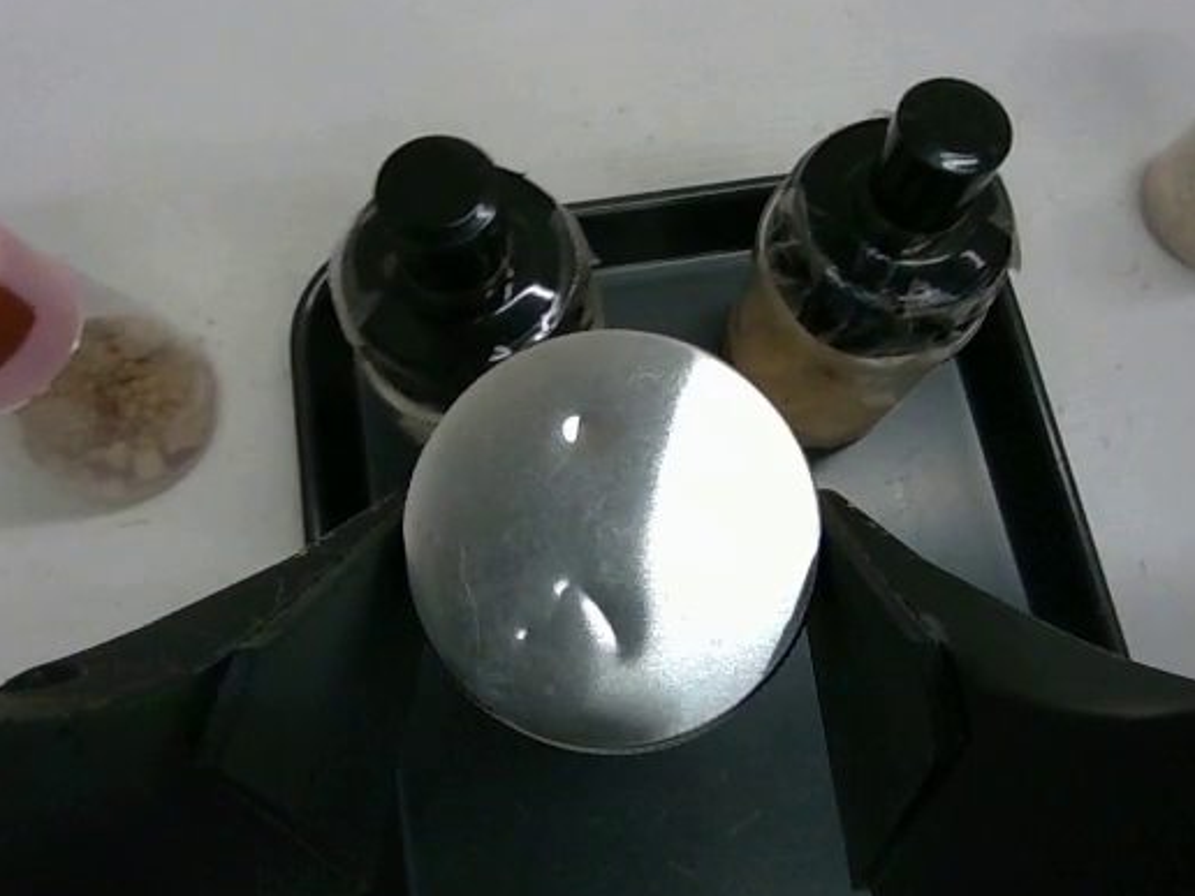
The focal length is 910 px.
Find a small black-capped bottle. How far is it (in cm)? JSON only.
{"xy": [885, 246], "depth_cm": 20.6}
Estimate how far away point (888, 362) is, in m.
0.229
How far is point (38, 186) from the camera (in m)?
0.322
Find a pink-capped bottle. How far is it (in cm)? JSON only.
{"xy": [47, 364], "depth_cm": 22.0}
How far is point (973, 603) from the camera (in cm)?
9.3
